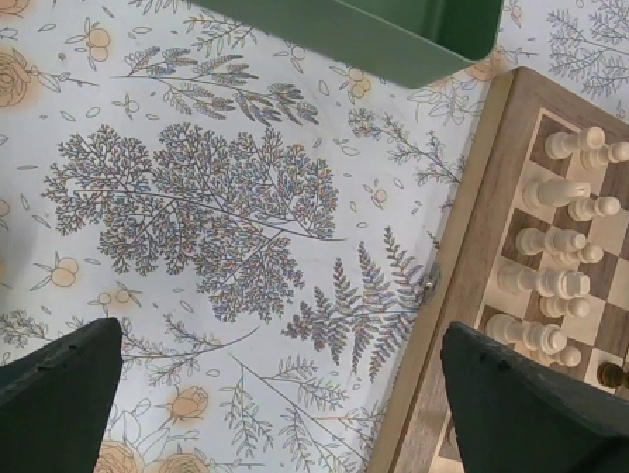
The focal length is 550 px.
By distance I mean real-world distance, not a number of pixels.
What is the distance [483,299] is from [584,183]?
0.292 feet

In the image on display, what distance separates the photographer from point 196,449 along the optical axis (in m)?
0.285

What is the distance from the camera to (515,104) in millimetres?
337

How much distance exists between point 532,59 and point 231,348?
271 mm

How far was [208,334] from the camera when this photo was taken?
289 mm

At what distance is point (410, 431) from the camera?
30.7 cm

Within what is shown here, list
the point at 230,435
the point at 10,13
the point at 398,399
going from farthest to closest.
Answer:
the point at 398,399 > the point at 230,435 > the point at 10,13

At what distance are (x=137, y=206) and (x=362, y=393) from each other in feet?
0.548

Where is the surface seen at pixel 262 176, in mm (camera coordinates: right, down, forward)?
(-29, -33, 302)

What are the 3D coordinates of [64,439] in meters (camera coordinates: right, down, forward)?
(-0.052, 0.042, 0.110)

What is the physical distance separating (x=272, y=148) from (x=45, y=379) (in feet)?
0.713

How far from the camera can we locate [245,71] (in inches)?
11.77

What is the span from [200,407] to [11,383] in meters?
0.202

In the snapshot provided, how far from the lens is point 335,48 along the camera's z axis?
304mm

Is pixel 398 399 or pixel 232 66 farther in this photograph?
pixel 398 399

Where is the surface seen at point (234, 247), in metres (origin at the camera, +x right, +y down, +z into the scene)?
(-0.044, 0.006, 0.295)

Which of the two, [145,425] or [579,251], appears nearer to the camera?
[145,425]

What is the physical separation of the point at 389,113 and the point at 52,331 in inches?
8.72

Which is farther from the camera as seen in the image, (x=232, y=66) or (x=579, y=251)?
(x=579, y=251)

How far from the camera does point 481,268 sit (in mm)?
326

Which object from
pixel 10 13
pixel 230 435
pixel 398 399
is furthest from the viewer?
pixel 398 399

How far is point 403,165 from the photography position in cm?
33.5

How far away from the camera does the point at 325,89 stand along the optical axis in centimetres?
31.7
